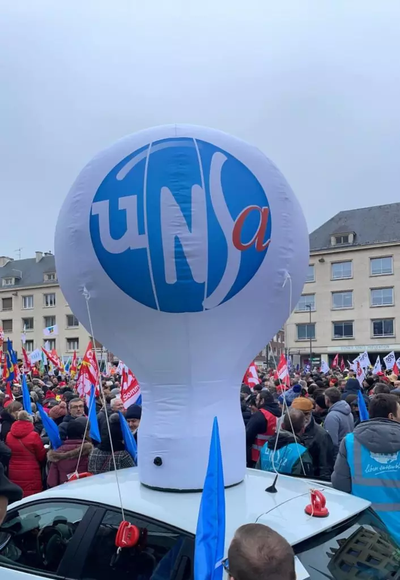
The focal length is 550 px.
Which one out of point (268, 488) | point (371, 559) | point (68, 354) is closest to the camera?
point (371, 559)

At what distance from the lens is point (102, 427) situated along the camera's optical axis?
22.3ft

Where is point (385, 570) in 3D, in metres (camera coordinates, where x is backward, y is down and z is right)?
(-2.86, 1.45, 0.96)

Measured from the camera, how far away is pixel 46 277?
6075 cm

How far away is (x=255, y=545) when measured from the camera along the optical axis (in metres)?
1.99

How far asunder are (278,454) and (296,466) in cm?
18

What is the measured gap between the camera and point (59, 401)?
10820mm

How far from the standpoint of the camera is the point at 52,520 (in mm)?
3562

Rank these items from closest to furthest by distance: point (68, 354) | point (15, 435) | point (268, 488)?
1. point (268, 488)
2. point (15, 435)
3. point (68, 354)

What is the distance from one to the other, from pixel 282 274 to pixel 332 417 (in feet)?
10.1

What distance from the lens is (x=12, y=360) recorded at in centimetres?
1593

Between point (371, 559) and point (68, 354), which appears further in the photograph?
point (68, 354)

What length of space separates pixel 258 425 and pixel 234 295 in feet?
9.02

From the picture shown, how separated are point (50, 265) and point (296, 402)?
59571 mm

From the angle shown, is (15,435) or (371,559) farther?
(15,435)

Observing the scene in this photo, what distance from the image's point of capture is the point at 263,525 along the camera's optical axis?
6.95 feet

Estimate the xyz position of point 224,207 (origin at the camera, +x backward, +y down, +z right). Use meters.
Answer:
(-3.77, -0.56, 0.16)

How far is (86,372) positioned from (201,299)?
8860 mm

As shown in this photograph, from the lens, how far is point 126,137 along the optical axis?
407cm

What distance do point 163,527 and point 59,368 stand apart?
73.8 feet

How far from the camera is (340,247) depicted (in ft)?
157

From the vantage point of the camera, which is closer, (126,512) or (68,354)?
(126,512)

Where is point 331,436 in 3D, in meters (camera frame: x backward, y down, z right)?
(-6.46, 1.71, 1.53)
